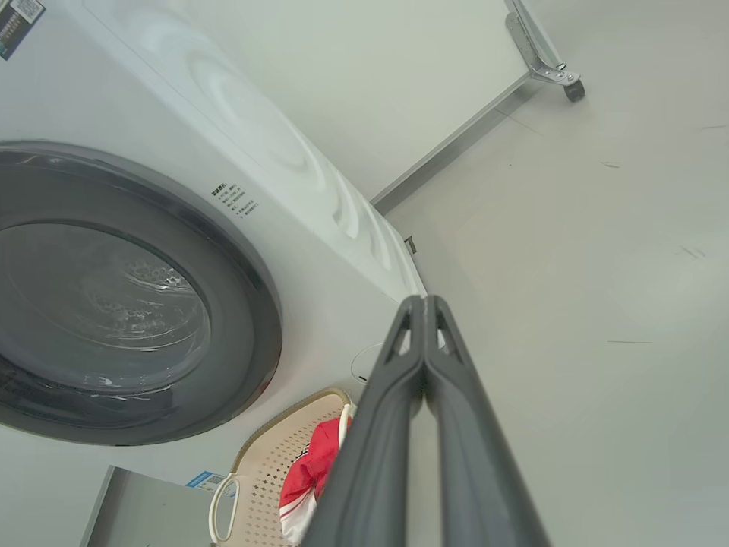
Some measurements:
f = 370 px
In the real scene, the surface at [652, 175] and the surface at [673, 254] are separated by 7.6 inches, point to point.
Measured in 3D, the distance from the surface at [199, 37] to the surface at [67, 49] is 16.2 inches.
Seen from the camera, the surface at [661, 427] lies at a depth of 15.5 inches.
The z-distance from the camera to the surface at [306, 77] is 38.7 inches.
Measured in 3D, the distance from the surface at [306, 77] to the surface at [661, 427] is 40.4 inches.
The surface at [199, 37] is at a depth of 28.8 inches.
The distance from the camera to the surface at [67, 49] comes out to 15.0 inches.
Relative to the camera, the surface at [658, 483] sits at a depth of 14.2 inches.
